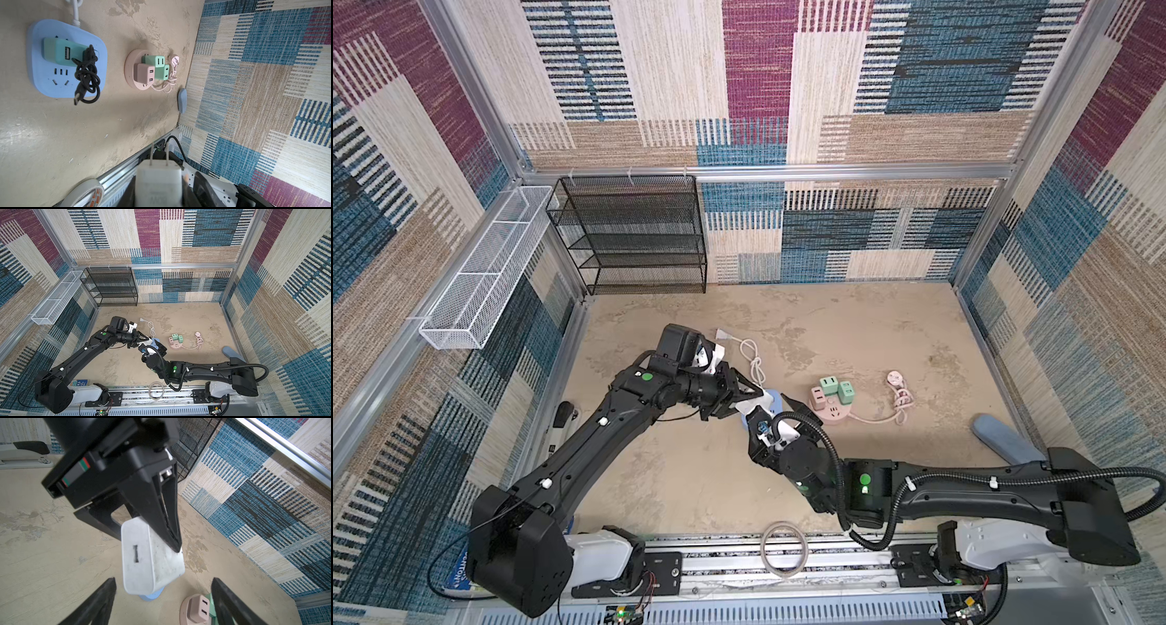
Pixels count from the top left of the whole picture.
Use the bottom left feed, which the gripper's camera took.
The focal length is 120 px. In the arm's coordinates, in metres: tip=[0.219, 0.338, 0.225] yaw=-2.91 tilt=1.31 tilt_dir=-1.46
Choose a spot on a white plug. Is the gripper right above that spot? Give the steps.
White plug: pixel (152, 561)
Going straight down, the gripper lands at: (164, 587)
Gap right in the picture ≈ -0.017 m
Gap up in the picture ≈ 0.009 m
Picture right, in the arm's axes = (cos(yaw), sin(yaw)) = (cos(-2.91), sin(-2.91)) = (-0.973, -0.230)
Picture up, in the arm's axes = (-sin(yaw), cos(yaw)) = (0.230, -0.973)
Move = gap right · picture right + gap up · picture up = -0.017 · (-0.973, -0.230) + 0.009 · (0.230, -0.973) = (0.019, -0.005) m
Target = tip + move = (0.219, 0.338) + (0.019, -0.005) = (0.238, 0.333) m
Distance to move = √(0.019² + (-0.005)²) = 0.01965 m
Lined up (within 0.02 m)? 0.01965 < 0.02, so yes
